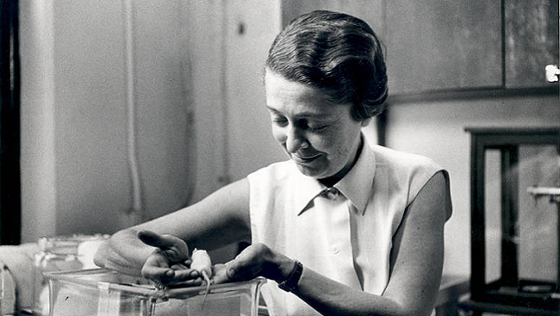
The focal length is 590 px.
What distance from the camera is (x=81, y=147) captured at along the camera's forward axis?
1.34 metres

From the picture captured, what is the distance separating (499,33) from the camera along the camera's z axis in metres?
1.28

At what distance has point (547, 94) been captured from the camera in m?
1.42

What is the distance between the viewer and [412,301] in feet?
2.80

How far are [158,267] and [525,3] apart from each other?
0.92 meters

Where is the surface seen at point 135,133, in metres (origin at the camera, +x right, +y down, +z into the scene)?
(-0.36, -0.06, 1.46)

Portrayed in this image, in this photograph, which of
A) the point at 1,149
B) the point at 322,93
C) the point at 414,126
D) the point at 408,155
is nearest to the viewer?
the point at 322,93

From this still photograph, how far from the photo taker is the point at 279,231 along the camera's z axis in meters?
1.04

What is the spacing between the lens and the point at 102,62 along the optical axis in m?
1.41

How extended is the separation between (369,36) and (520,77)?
568 mm

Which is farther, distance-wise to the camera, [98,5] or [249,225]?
[98,5]

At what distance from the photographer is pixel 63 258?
120 cm

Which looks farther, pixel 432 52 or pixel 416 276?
pixel 432 52

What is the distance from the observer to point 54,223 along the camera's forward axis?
1.23 m

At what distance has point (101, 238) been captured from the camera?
1.29 meters

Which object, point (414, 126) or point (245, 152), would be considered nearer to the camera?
point (245, 152)

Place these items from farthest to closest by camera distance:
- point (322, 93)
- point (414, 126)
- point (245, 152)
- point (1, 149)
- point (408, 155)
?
point (414, 126) > point (245, 152) > point (1, 149) > point (408, 155) > point (322, 93)

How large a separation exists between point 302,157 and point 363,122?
0.39 feet

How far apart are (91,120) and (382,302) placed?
0.87m

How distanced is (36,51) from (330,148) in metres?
0.72

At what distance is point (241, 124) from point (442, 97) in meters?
0.58

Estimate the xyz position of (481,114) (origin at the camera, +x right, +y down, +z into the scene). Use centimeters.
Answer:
(55, -12, 161)

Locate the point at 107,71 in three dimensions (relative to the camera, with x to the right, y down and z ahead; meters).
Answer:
(-0.42, -0.21, 1.43)
